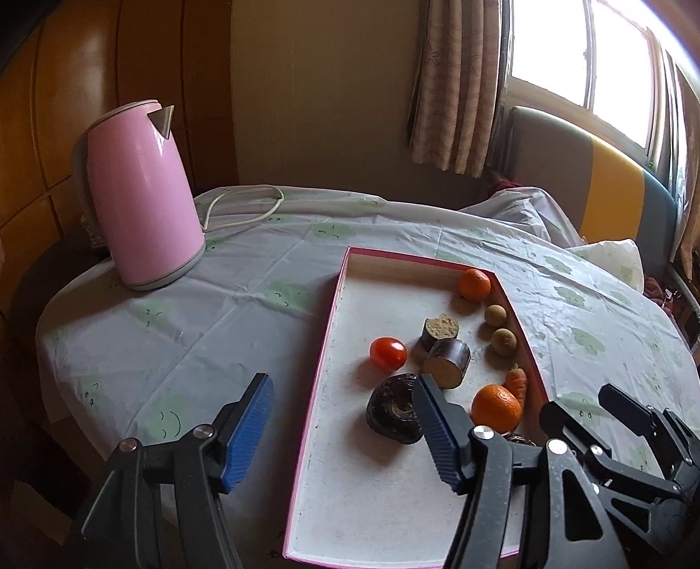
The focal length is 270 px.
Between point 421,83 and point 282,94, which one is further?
point 282,94

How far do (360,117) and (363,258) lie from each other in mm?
1147

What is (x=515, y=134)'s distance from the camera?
32.86 inches

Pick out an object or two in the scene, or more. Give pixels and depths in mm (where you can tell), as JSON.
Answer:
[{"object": "white cord", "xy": [242, 212]}, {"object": "pink-rimmed white tray", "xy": [335, 315]}, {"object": "pink electric kettle", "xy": [142, 199], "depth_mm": 238}]

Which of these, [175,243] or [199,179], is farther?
[199,179]

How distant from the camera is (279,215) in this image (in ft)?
1.464

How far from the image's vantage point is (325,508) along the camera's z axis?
128 millimetres

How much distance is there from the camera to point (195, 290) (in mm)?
291

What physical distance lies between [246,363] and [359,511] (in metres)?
0.150

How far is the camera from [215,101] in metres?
1.137

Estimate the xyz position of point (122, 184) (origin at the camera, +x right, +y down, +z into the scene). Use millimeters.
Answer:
(-253, -119, 212)

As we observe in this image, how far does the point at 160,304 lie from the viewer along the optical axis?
0.269 meters

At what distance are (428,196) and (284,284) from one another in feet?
3.678

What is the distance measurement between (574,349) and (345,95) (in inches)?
53.34

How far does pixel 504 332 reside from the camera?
0.766 feet

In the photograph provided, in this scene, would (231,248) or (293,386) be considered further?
(231,248)

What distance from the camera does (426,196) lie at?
1.240 m

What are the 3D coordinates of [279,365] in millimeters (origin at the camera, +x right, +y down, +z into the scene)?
(-59, 68, 218)
